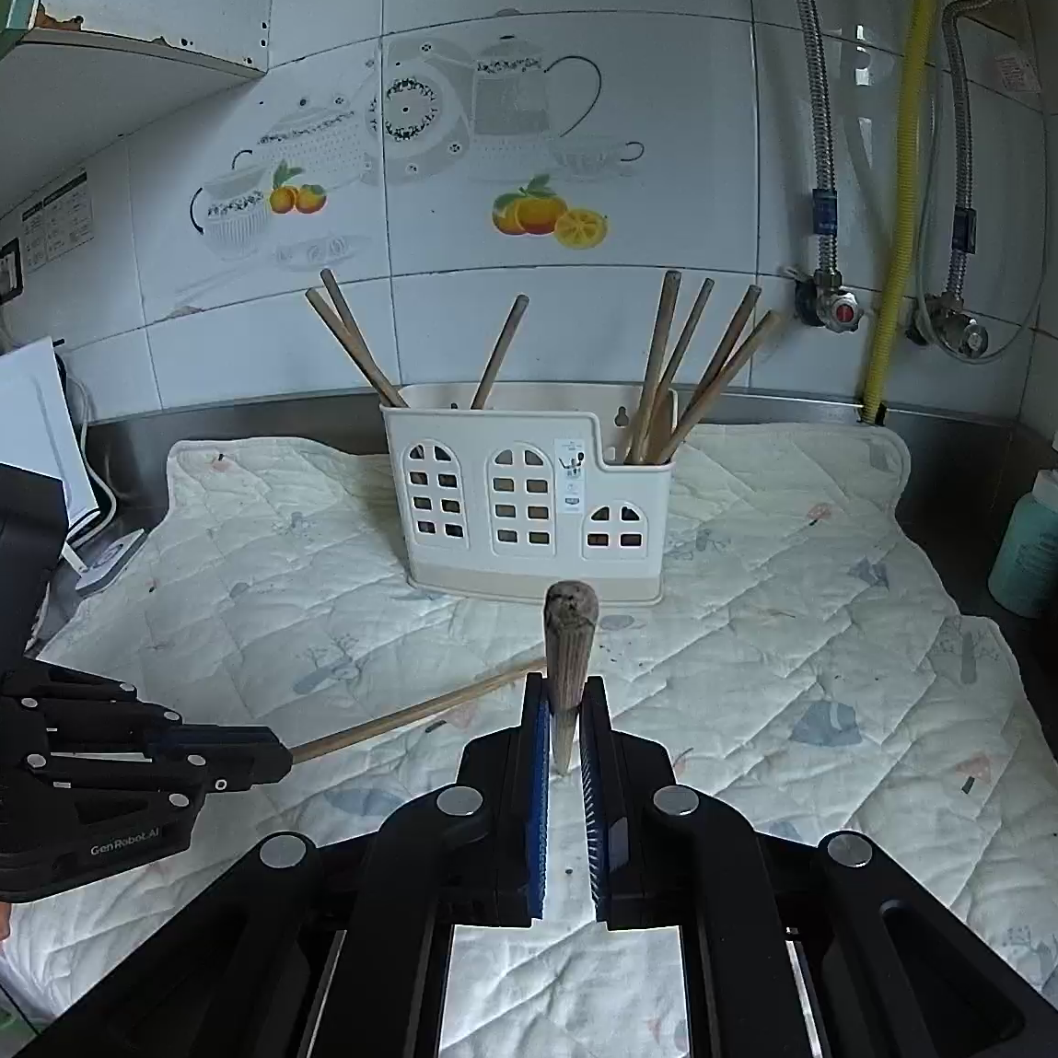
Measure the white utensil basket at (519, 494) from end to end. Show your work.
Physical size ~ 18.6 cm
Endpoints: (396, 488), (667, 496)
Size in the image = sqrt((667 - 396)**2 + (496 - 488)**2) = 271 px
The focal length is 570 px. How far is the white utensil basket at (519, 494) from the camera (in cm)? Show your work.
Depth = focal length * physical size / size in the image = 570 * 18.6 / 271 = 39.1 cm
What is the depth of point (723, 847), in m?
0.068
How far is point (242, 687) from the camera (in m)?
0.328
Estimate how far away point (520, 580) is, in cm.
40.2
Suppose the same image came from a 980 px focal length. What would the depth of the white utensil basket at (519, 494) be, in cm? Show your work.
Depth = focal length * physical size / size in the image = 980 * 18.6 / 271 = 67.3 cm
